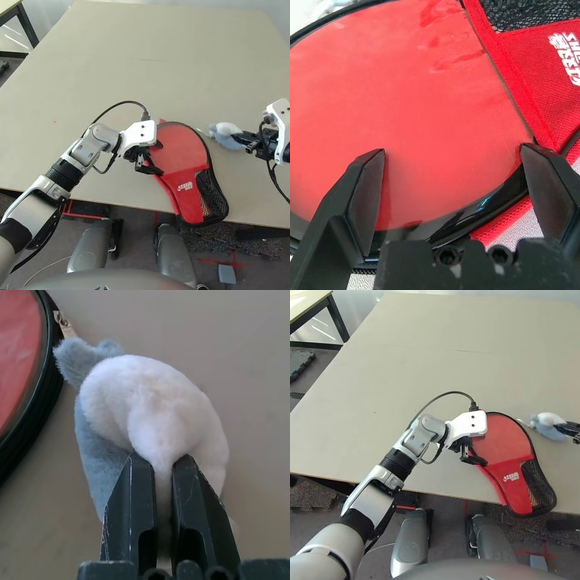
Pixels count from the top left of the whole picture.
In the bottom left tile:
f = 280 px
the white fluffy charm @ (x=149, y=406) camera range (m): 0.11
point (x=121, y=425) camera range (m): 0.12
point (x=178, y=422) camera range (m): 0.11
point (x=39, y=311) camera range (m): 0.18
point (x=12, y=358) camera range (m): 0.17
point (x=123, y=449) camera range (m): 0.12
